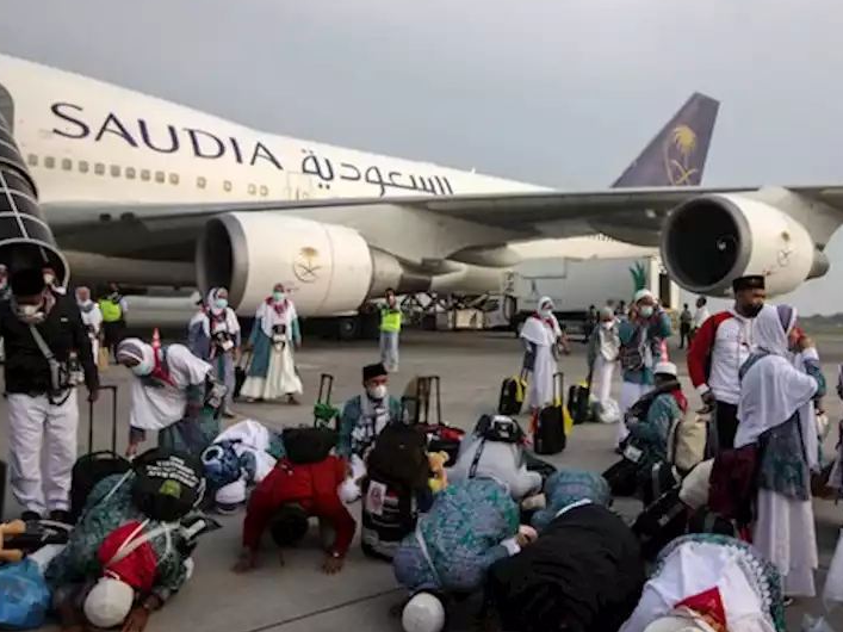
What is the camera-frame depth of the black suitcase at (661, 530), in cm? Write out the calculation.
Opposite edges: (640, 554), (691, 509)
Real size across the line of sight ≈ 32.1 cm
Size in pixels = √((691 - 640)² + (554 - 509)²) = 68 px
Focal length ≈ 770 px
Depth = focal length · real size / size in pixels = 770 · 32.1 / 68 = 363.5 cm
